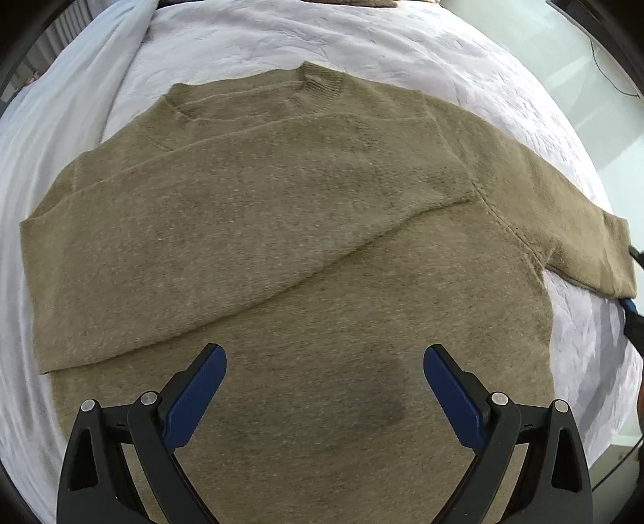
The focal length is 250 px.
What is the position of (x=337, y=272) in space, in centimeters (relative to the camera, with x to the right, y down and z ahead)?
(0.9, -0.1, 15.7)

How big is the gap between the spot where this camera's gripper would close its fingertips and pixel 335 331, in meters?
0.021

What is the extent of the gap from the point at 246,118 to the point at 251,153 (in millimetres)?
42

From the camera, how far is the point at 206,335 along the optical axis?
14.3 cm

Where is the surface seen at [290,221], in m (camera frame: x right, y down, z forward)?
(-0.022, -0.035, 0.161)

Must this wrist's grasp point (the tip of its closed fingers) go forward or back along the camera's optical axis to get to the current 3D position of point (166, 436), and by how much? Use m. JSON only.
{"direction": "back", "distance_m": 0.078}

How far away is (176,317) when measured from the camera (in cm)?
14.4

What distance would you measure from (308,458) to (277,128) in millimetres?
244

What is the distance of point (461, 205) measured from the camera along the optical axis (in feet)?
0.570

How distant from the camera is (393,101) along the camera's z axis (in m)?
0.188

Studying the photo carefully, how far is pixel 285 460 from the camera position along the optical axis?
0.129m

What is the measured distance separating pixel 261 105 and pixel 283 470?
28.6cm

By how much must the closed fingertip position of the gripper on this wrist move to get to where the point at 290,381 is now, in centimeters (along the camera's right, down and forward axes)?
(-2.0, 3.0, 1.1)

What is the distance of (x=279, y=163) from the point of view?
16.9 cm

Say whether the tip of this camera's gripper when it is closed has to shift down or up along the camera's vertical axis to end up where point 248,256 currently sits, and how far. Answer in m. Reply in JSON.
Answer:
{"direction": "up", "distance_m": 0.046}

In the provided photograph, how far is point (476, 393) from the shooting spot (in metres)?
0.069

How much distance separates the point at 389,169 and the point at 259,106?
0.126 meters

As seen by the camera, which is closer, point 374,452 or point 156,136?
point 374,452

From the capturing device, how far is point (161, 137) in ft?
0.541

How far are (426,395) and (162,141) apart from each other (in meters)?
0.295

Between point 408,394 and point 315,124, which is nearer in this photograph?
point 408,394

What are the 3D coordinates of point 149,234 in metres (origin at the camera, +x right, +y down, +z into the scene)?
(-0.130, -0.030, 0.152)

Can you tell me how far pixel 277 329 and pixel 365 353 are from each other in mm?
57

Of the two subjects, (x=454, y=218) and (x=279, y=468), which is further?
(x=454, y=218)

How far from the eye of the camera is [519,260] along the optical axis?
0.168 metres
